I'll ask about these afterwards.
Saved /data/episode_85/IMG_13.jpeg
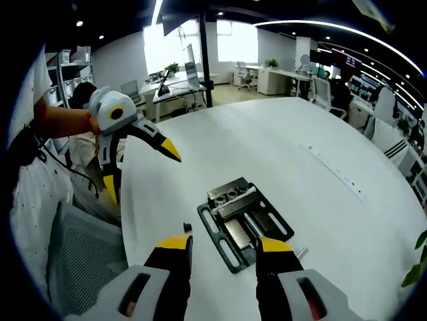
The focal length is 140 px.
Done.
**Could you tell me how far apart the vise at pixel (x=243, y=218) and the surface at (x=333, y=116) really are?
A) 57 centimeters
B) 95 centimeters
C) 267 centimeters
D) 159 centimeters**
B)

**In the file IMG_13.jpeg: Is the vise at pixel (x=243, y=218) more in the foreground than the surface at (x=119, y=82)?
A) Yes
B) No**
A)

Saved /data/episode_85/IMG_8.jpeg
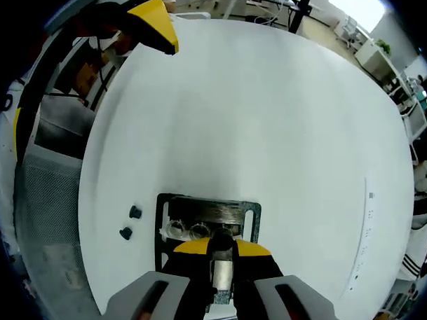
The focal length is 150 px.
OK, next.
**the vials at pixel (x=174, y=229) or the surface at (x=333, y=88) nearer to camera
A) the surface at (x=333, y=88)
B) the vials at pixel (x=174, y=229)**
B)

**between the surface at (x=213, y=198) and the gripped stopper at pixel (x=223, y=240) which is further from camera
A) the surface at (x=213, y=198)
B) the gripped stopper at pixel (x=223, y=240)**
A)

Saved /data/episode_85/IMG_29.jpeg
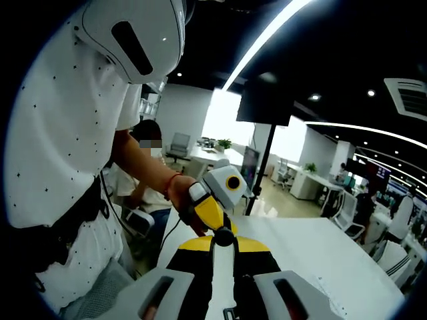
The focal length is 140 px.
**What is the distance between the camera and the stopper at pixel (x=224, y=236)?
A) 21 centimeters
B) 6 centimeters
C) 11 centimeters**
C)

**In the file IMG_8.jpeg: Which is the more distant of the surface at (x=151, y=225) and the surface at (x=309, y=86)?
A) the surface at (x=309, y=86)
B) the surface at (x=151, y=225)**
A)

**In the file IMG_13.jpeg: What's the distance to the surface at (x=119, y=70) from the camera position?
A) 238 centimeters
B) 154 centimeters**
A)

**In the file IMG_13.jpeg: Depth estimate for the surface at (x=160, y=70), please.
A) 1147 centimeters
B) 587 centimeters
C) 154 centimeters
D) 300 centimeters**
D)

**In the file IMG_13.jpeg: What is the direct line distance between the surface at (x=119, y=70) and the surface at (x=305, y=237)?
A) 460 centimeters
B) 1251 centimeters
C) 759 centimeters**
A)

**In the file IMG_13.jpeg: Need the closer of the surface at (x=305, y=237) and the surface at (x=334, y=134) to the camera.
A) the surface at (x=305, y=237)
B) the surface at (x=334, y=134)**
A)

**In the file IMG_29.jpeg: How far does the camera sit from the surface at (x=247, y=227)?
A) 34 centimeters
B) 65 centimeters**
B)

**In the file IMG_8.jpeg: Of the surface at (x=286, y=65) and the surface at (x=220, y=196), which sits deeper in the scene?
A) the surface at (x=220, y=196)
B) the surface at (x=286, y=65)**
B)

